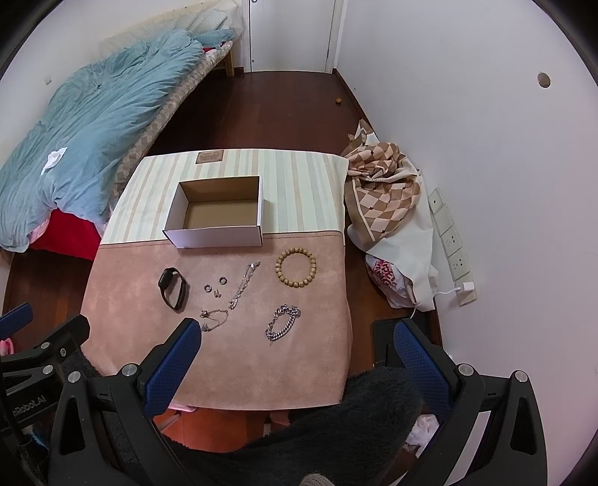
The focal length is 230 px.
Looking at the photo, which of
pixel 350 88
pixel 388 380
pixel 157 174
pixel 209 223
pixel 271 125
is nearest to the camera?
pixel 388 380

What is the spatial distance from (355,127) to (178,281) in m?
1.508

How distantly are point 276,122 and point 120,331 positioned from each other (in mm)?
1469

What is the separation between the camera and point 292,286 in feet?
1.326

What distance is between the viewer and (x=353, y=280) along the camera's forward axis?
2.912 feet

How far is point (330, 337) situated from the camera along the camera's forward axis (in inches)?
14.47

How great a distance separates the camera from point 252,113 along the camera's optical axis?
55.28 inches

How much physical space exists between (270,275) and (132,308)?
0.943 feet

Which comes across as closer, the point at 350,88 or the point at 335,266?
the point at 335,266

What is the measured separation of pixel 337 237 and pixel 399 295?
0.441 m

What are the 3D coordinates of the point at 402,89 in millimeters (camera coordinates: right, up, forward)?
(522, 816, 840)

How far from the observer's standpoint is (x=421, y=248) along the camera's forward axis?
0.749 m

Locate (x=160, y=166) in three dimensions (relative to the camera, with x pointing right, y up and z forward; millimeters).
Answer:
(-379, 242, 526)

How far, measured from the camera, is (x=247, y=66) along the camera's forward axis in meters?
1.763

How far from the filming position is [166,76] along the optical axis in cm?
64.7

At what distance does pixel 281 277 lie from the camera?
0.407 m

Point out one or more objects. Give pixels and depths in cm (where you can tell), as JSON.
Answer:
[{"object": "table mat", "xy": [299, 359], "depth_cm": 34.8}, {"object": "power strip", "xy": [450, 239], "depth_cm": 68.5}, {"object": "chunky silver bracelet", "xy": [283, 323]}, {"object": "empty white cardboard box", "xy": [215, 237], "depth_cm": 39.4}, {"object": "fine necklace", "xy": [214, 319]}, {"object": "wooden bead bracelet", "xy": [296, 267]}]

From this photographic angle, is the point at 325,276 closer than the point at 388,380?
No
